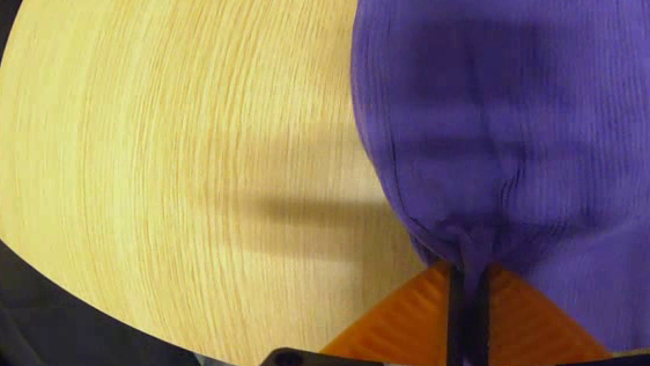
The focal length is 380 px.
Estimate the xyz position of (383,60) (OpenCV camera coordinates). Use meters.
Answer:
(0.024, -0.061, 0.154)

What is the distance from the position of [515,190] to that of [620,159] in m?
0.051

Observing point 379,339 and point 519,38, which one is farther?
point 519,38

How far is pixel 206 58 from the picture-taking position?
0.192 m

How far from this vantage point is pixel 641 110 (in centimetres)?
11.7

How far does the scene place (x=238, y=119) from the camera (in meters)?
0.186

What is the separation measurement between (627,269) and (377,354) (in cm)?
12.6

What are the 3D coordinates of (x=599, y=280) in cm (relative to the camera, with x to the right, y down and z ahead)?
(11.7, 5.8, 13.0)

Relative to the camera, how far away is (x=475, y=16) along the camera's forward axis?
142 millimetres

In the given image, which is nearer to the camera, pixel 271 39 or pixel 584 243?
pixel 584 243

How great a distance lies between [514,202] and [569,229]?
0.029m

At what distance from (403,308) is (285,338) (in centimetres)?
9.8

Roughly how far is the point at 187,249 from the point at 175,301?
0.044m

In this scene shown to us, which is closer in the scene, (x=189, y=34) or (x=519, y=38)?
(x=519, y=38)

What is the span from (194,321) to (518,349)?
0.184 metres

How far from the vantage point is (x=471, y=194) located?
0.145 m

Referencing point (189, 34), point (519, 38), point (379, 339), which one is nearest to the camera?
point (379, 339)

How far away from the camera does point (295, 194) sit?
0.177 meters

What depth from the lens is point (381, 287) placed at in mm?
167

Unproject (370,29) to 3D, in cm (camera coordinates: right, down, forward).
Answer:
(1.8, -7.9, 15.6)

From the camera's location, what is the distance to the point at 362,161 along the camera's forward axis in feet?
0.548

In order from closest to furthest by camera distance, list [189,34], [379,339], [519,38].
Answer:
[379,339]
[519,38]
[189,34]

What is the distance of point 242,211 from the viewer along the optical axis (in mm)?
186
